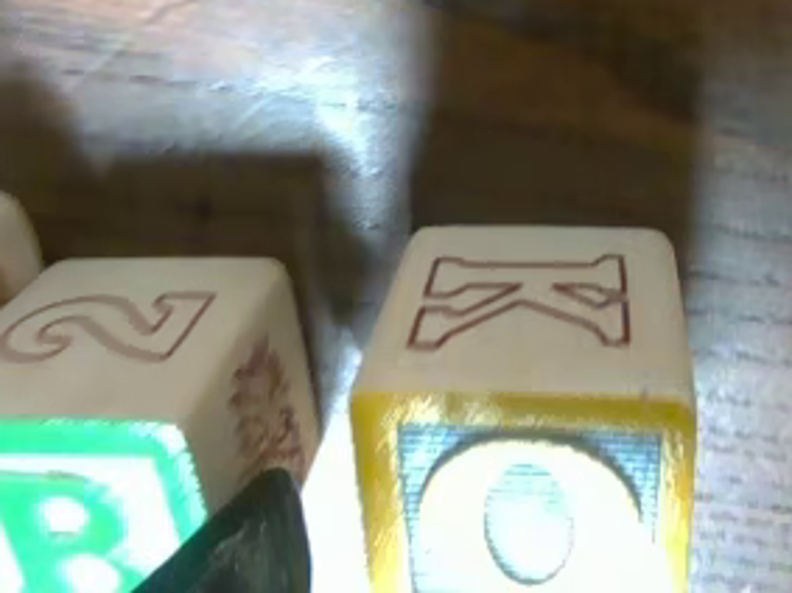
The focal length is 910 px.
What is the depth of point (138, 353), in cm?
8.8
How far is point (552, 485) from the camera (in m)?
0.078
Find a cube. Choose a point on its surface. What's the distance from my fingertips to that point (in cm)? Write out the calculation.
Where the fingertips would meet: at (520, 531), depth ≈ 9.5 cm
Cube: at (521, 395), depth ≈ 7.5 cm
Ahead = object depth − fingertip depth = 7.5 − 9.5 = -2.0 cm
Right of the fingertips ≈ 0.0 cm
Down from the fingertips ≈ -1.8 cm
Total distance = √(ahead² + right² + down²) = √((-2.0)² + 0.0² + (-1.8)²) = 2.7 cm
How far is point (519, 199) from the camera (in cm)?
10.0
